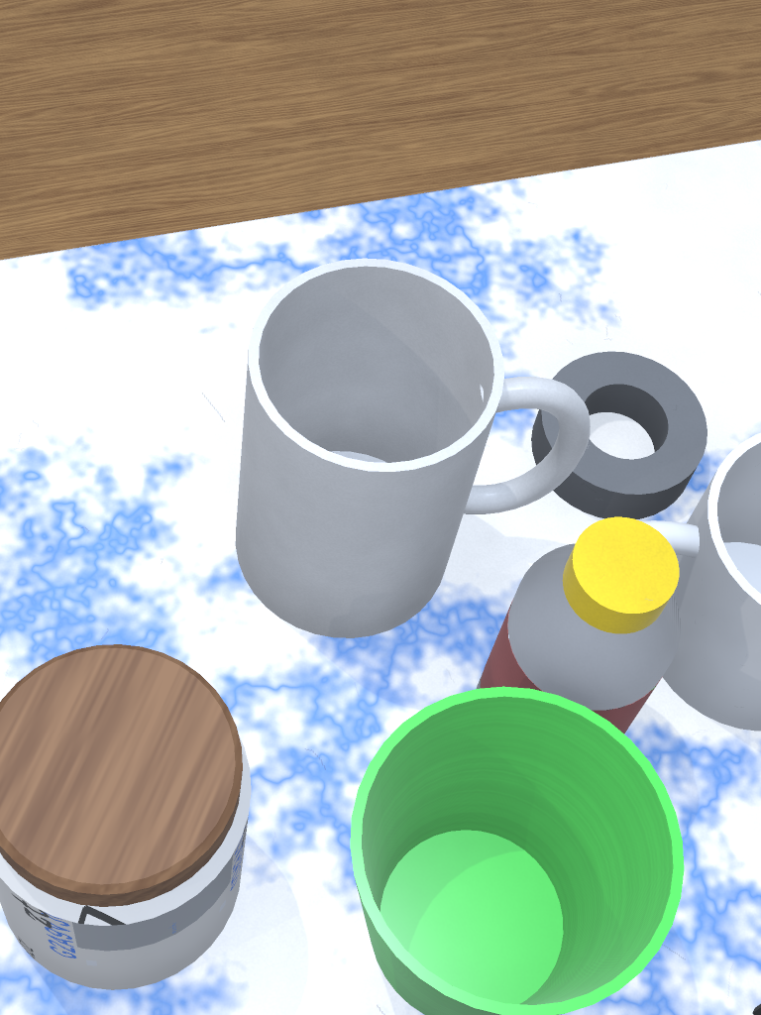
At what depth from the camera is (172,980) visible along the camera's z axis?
47.9 centimetres

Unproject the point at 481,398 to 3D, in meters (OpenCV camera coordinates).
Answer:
(0.031, -0.033, 0.487)

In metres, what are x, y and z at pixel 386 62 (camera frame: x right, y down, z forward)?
(0.007, -0.484, 1.739)

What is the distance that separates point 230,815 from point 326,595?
12.0 centimetres

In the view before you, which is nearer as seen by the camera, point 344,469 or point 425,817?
point 344,469

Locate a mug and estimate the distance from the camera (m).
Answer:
(380, 400), 0.541 m

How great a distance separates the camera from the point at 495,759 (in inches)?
18.68

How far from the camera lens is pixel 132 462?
56.5 centimetres

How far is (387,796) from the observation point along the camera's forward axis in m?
0.454

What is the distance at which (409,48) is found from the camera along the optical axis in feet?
5.754

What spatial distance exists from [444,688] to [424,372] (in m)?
0.106

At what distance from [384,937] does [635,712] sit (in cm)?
11.6

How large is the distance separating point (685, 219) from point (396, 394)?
0.599 ft

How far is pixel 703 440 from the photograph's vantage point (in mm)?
574

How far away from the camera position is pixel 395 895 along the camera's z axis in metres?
0.495

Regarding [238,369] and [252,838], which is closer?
[252,838]

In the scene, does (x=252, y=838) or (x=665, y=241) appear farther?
(x=665, y=241)

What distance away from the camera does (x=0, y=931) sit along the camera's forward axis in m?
0.480
